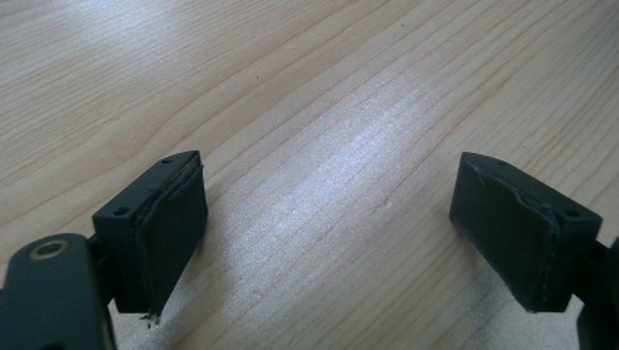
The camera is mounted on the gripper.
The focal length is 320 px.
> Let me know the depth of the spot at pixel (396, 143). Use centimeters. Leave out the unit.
11.7
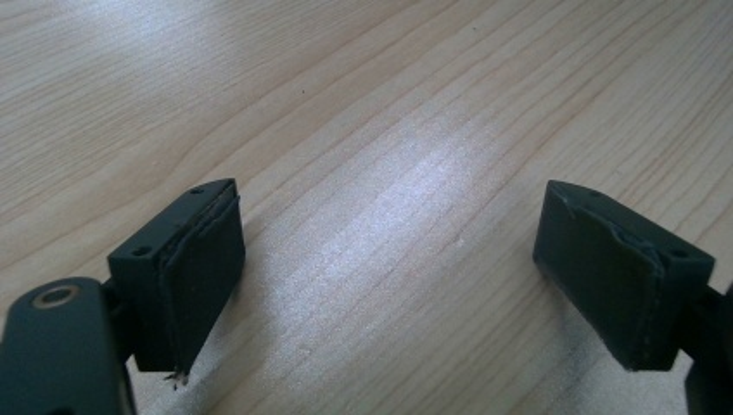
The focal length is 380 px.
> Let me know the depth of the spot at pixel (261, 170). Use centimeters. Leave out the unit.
11.5
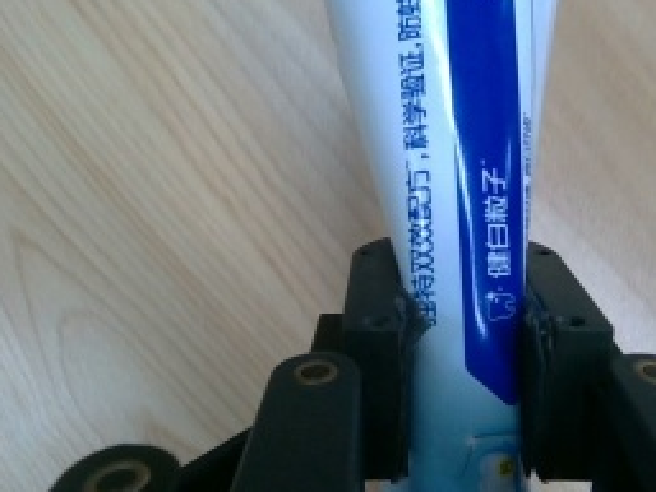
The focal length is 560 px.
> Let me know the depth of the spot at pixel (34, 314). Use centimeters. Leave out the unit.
17.8
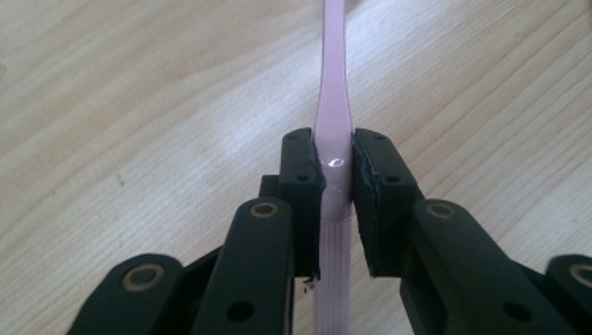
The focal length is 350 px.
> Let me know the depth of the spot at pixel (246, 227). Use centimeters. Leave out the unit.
7.0
